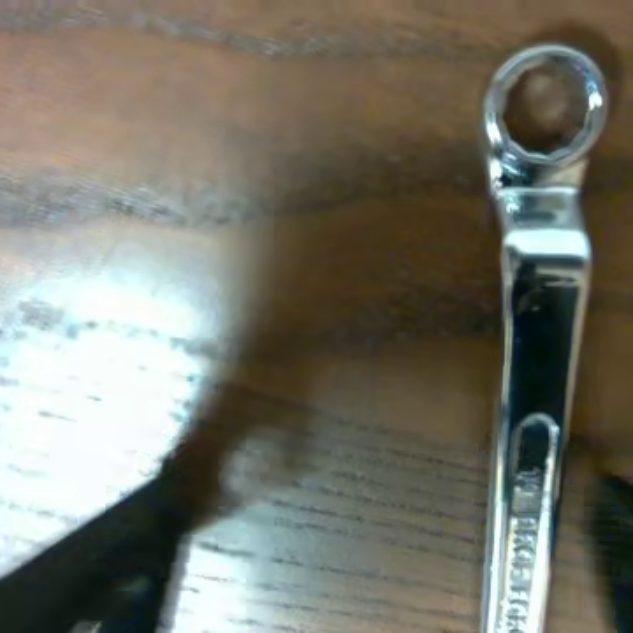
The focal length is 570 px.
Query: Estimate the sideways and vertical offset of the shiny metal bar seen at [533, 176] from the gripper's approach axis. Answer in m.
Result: 0.022 to the right, 0.055 up
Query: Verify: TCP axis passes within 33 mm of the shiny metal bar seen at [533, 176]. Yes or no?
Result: No.
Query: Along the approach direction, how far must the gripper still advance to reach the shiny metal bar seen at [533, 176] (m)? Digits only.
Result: 0.011
